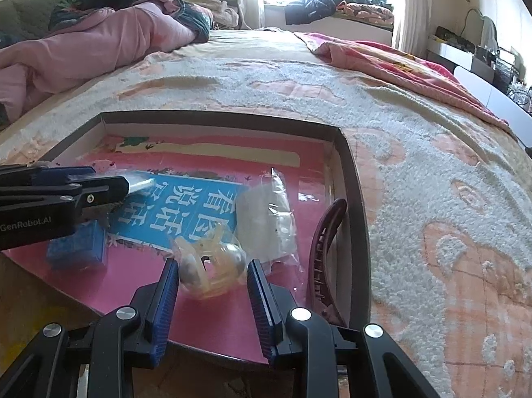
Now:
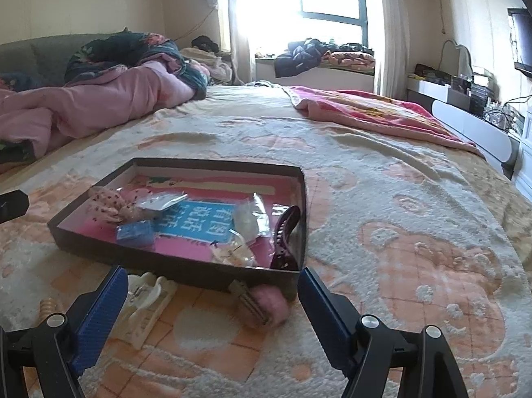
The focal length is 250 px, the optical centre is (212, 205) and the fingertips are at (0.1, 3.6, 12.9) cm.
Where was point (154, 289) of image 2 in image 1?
[81, 382]
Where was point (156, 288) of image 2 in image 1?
[84, 381]
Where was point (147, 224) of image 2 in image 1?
[92, 228]
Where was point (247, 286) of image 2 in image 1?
[252, 391]
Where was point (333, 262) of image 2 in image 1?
[390, 301]
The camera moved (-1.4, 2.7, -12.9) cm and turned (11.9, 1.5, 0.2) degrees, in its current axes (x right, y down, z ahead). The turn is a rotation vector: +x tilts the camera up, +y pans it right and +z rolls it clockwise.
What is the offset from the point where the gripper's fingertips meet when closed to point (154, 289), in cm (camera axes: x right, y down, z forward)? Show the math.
Same point in image 1: (81, 382)
Lens distortion: too large to triangulate
Depth ≈ 18.9 cm
Right of the camera ≈ -4.6 cm
Down from the camera ≈ 6.8 cm
Offset = (right, down, depth) - fingertips = (-4.6, 6.8, 18.9) - (0.1, 3.6, 12.9) = (-4.7, 3.2, 6.0) cm
Between the fingers? no
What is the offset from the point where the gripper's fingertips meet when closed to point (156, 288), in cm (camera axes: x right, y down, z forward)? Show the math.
Same point in image 1: (84, 381)
Lens distortion: too large to triangulate
Depth ≈ 18.9 cm
Right of the camera ≈ -4.4 cm
Down from the camera ≈ 6.7 cm
Offset = (right, down, depth) - fingertips = (-4.4, 6.7, 18.9) - (0.1, 3.6, 12.9) = (-4.5, 3.1, 6.0) cm
Between the fingers? no
